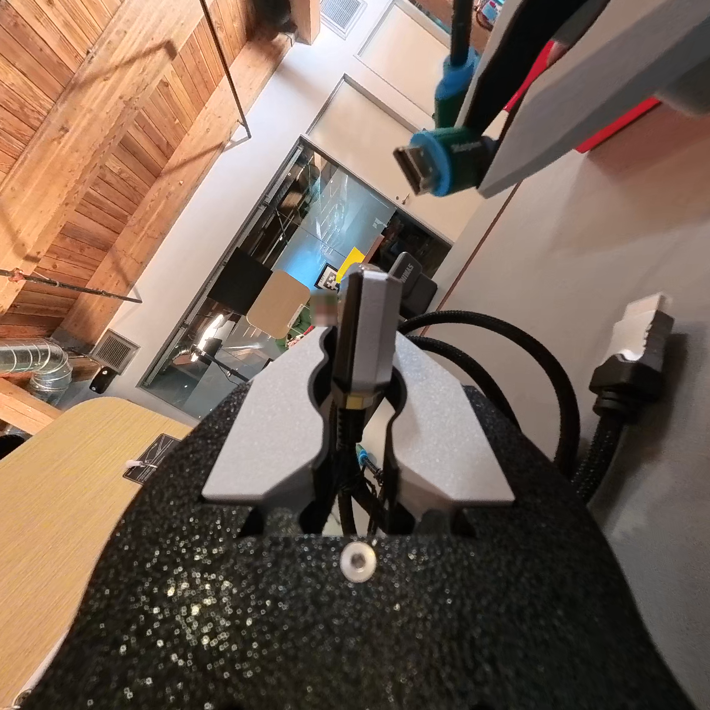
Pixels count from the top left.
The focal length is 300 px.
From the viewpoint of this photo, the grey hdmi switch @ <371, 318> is 9cm away.
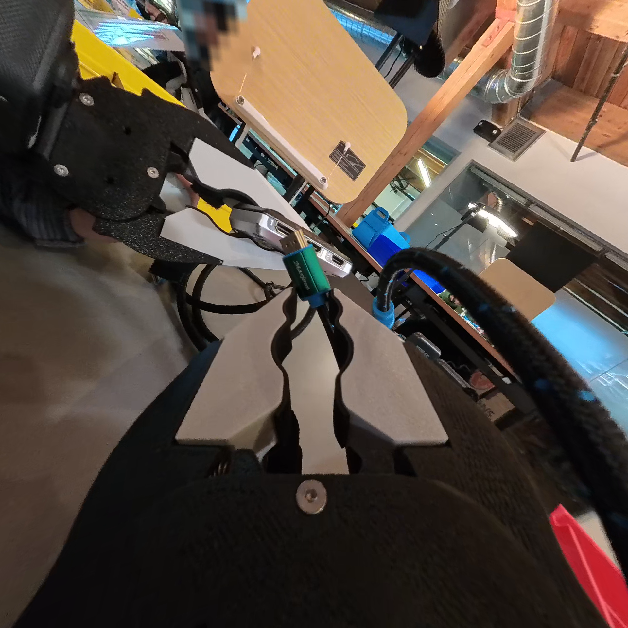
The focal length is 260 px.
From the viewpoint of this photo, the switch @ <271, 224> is 16cm away.
